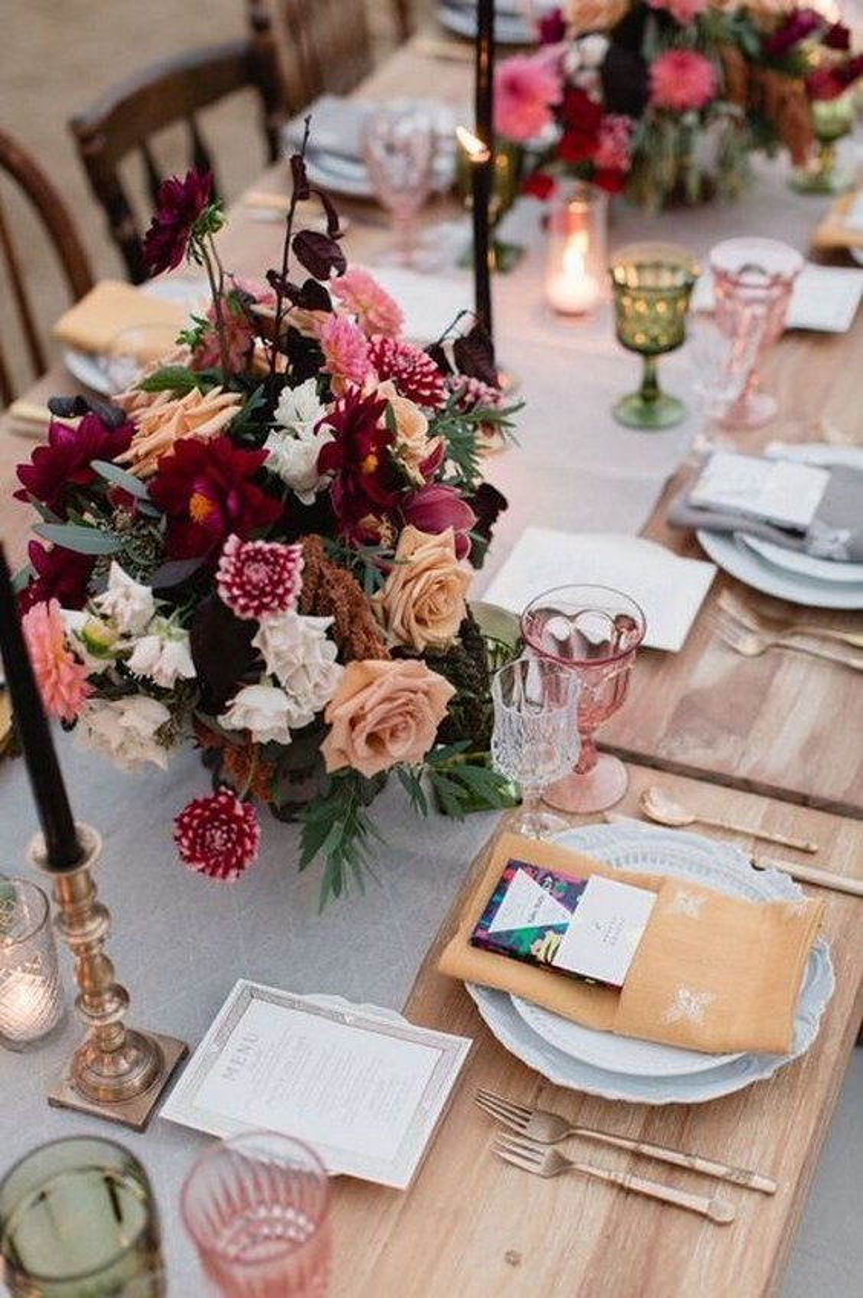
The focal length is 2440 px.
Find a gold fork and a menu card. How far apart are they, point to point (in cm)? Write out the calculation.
Gold fork: pixel (563, 1128), depth ≈ 162.1 cm
Menu card: pixel (320, 1079), depth ≈ 164.6 cm
Offset across the image ≈ 16.5 cm
Depth offset = 164.6 - 162.1 = 2.5 cm
Distance = √(offset across the image² + depth offset²) = √(16.5² + 2.5²) = 16.7 cm
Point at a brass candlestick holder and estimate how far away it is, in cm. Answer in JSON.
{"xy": [101, 1006], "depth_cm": 160.6}
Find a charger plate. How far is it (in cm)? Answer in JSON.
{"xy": [595, 1043], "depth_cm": 165.3}
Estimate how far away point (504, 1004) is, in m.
1.686
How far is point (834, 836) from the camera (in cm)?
183.2
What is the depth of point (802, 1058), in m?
1.658
